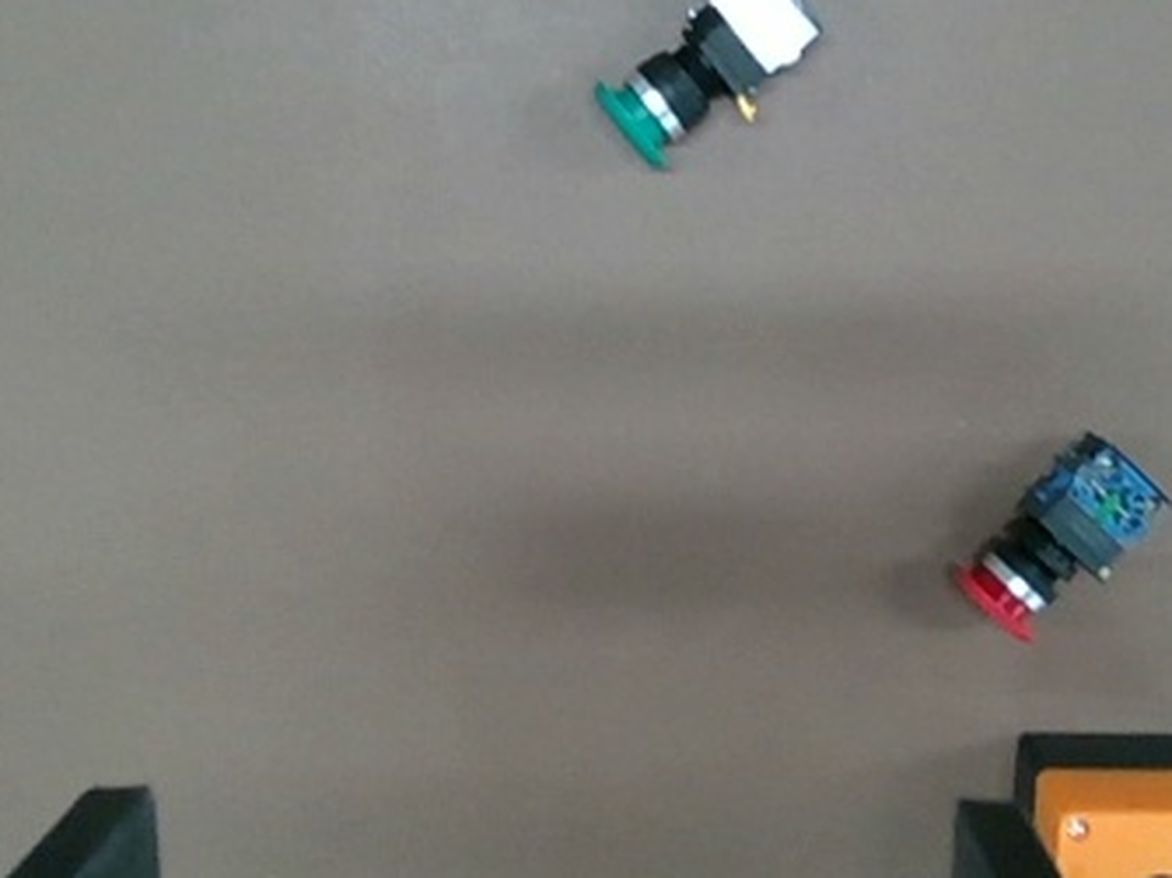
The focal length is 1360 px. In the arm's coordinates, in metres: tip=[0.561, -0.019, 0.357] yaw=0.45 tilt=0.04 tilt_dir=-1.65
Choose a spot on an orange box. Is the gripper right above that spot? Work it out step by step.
Orange box: at (1149, 848)
Spot straight below the gripper: (635, 353)
Offset right in the image ~ 0.183 m
Offset up in the image ~ -0.173 m
Image right, in the arm's axes = (cos(yaw), sin(yaw)) = (cos(0.45), sin(0.45)) = (0.900, 0.435)
Image up, in the arm's axes = (-sin(yaw), cos(yaw)) = (-0.435, 0.900)
Move = offset right * image right + offset up * image up = 0.183 * (0.900, 0.435) + (-0.173) * (-0.435, 0.900) = (0.240, -0.076) m
Goal = tip + move = (0.561, -0.019) + (0.240, -0.076) = (0.801, -0.095) m
Distance to move = sqrt(0.240**2 + (-0.076)**2) = 0.252 m
Lined up (within 0.02 m)? 0.252 >= 0.02, so no
